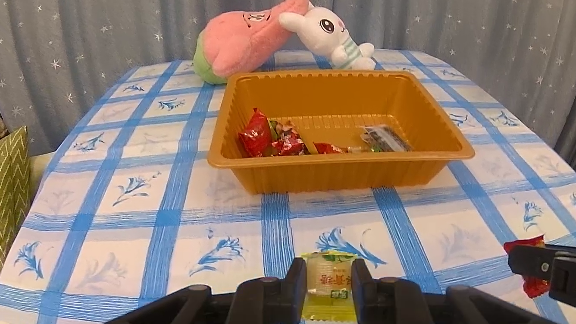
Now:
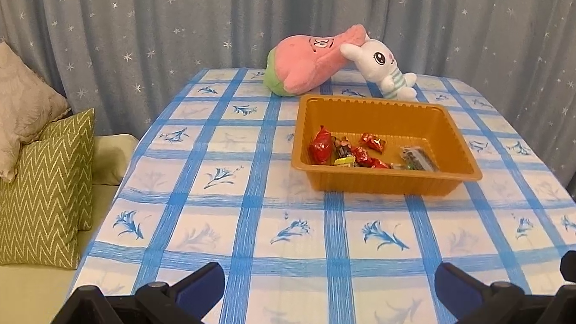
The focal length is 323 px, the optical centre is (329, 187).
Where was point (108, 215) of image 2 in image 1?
[10, 250]
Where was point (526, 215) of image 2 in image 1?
[530, 198]
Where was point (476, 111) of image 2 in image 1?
[447, 82]
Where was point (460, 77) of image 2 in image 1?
[423, 49]
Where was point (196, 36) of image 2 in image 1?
[124, 31]
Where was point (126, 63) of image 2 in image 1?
[55, 71]
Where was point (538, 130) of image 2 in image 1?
[513, 103]
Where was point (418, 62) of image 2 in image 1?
[375, 35]
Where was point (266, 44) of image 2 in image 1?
[201, 31]
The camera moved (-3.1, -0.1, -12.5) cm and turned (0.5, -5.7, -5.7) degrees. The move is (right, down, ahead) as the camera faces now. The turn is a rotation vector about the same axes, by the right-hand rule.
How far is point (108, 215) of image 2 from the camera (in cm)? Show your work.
Match in image 1: (10, 250)
Lens distortion: too large to triangulate
Depth by eye ≈ 39.0 cm
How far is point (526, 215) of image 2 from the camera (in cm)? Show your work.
Match in image 1: (530, 198)
Lens distortion: too large to triangulate
Depth by eye ≈ 45.5 cm
